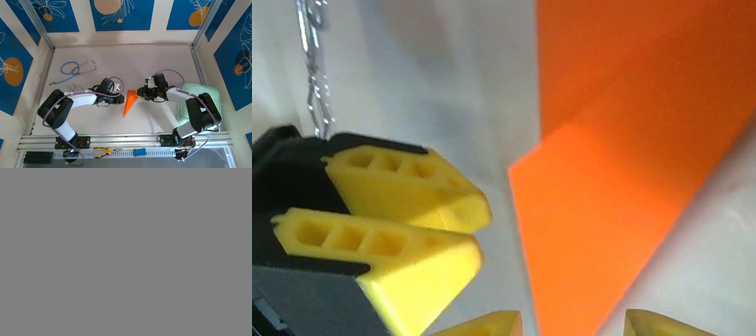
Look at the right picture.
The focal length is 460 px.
the plane at (x=640, y=181) target offset from the gripper tips = right by 0.8in; up by 0.3in; forward by 1.9in
